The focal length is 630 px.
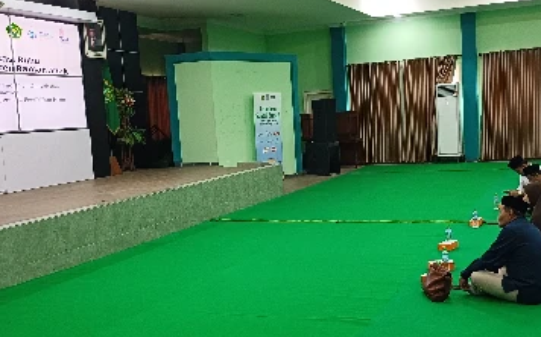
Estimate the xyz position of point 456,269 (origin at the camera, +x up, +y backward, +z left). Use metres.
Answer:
(-0.85, -5.19, -1.57)

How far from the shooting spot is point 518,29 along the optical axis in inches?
531

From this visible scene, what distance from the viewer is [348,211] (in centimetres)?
853

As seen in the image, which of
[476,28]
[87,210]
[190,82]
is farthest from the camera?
[476,28]

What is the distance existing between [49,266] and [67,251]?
265mm

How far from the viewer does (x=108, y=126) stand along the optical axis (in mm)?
11132

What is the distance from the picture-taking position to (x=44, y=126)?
381 inches

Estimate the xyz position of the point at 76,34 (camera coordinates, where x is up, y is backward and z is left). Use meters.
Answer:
(2.17, -10.41, 3.12)

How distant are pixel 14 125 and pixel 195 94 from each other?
334 cm

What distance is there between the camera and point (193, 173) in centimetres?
1004

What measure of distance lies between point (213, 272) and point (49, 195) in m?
3.57

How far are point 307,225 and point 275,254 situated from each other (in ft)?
5.02

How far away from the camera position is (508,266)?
4.13m

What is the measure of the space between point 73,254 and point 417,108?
395 inches

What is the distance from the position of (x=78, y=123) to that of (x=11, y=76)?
1461 millimetres

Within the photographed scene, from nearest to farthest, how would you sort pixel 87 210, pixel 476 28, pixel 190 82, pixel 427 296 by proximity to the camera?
pixel 427 296
pixel 87 210
pixel 190 82
pixel 476 28

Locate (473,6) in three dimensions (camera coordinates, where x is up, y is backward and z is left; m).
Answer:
(3.42, -13.07, -4.29)

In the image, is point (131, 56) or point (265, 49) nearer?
point (131, 56)

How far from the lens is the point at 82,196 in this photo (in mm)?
7831

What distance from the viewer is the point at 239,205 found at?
31.4ft

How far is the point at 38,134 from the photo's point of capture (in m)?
9.55

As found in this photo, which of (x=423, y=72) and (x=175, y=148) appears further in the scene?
(x=423, y=72)

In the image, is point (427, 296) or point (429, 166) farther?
point (429, 166)
